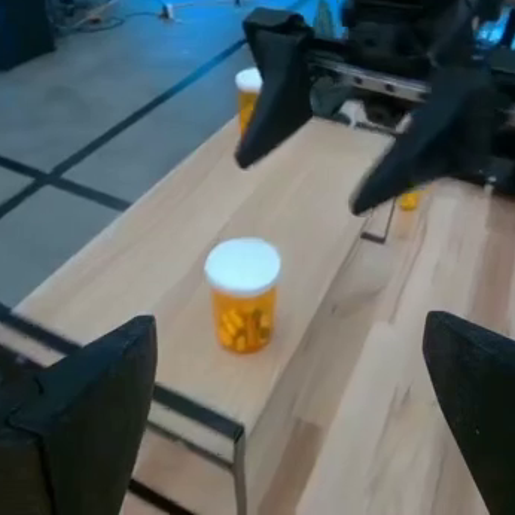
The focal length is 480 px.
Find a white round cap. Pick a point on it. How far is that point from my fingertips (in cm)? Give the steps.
Where the fingertips would meet: pixel (290, 336), depth ≈ 11.0 cm
White round cap: pixel (243, 264), depth ≈ 29.1 cm
Forward = object depth - fingertip depth = 29.1 - 11.0 = 18.1 cm
Right of the fingertips ≈ -1.2 cm
Down from the fingertips ≈ -1.2 cm
Straight-line distance = √(forward² + right² + down²) = √(18.1² + (-1.2)² + (-1.2)²) = 18.2 cm
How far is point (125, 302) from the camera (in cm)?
35.4
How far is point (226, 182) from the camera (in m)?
0.471
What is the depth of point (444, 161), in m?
0.245
